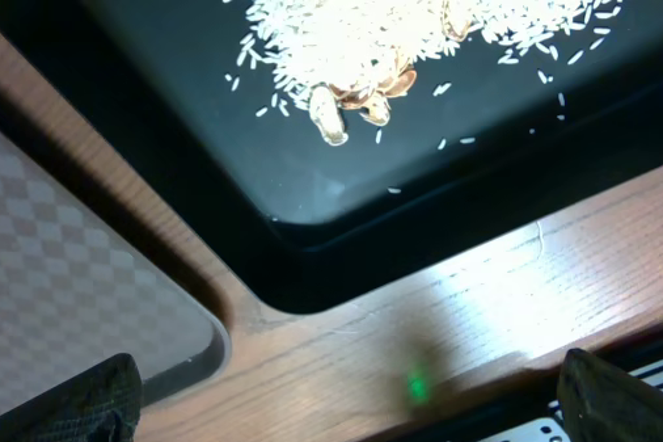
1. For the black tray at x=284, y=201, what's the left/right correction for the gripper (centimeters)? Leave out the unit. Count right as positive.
-3.0
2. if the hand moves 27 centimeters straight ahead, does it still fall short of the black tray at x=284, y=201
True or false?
false
